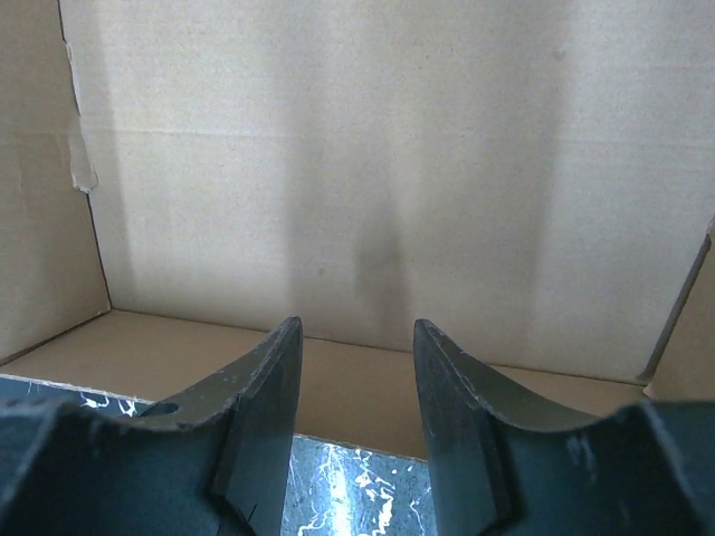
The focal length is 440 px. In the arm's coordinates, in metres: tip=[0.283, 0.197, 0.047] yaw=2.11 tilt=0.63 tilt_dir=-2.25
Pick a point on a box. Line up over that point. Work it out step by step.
Box: pixel (225, 168)
Where the gripper would land: (378, 296)
Error right in the image ≈ -0.063 m
Error up in the image ≈ 0.052 m
Image right, in the arm's axes = (cos(yaw), sin(yaw)) = (cos(2.11), sin(2.11)) = (-0.513, 0.858)
Image up, in the arm's axes = (-sin(yaw), cos(yaw)) = (-0.858, -0.513)
Move = error right · image right + error up · image up = -0.063 · (-0.513, 0.858) + 0.052 · (-0.858, -0.513) = (-0.012, -0.081) m
New position = tip + move = (0.283, 0.197) + (-0.012, -0.081) = (0.271, 0.116) m
Distance to move = √((-0.012)² + (-0.081)²) = 0.082 m
Lined up before the move (within 0.02 m)? 0.082 ≥ 0.02, so no
